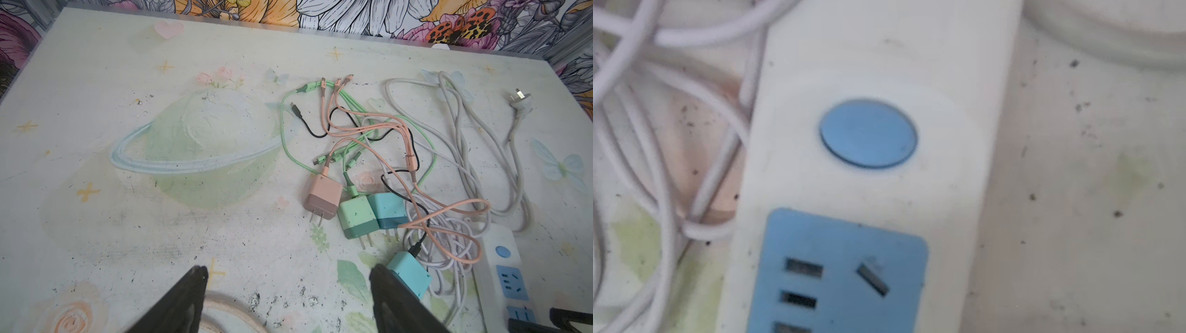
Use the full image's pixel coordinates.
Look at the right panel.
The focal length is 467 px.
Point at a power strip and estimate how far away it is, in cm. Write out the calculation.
Position in the image: (918, 32)
Edges: (728, 266), (962, 312)
Size in the image = sqrt((962 - 728)**2 + (312 - 266)**2) = 238 px
Actual size ~ 4.9 cm
Distance from the camera = focal length * actual size / size in the image = 467 * 4.9 / 238 = 9.6 cm
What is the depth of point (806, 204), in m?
0.10
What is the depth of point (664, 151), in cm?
13.1
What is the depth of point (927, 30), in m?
0.09
